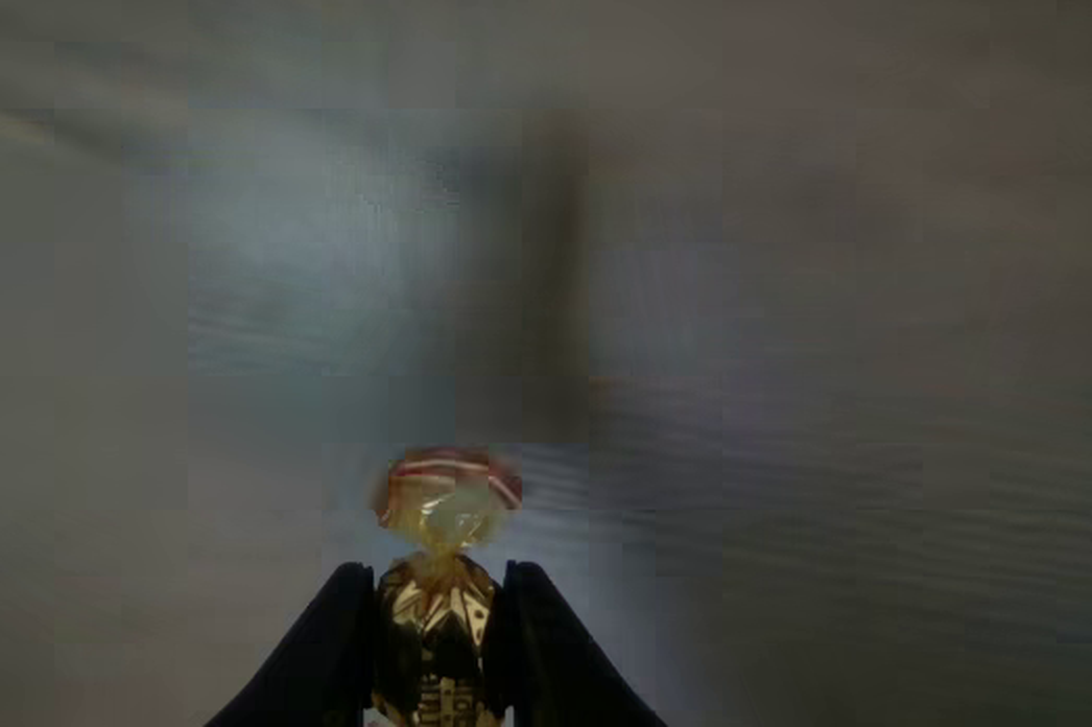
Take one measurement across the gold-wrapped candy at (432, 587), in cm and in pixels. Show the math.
Physical size ~ 1.5 cm
Endpoints: (379, 587), (496, 588)
Size in pixels = sqrt((496 - 379)**2 + (588 - 587)**2) = 117 px
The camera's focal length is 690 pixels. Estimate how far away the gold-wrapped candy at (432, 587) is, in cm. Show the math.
Depth = focal length * physical size / size in pixels = 690 * 1.5 / 117 = 8.8 cm
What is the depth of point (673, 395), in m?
0.172
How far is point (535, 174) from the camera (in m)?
0.167
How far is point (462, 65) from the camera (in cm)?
16.5
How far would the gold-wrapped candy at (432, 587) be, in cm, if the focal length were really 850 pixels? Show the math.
Depth = focal length * physical size / size in pixels = 850 * 1.5 / 117 = 10.9 cm
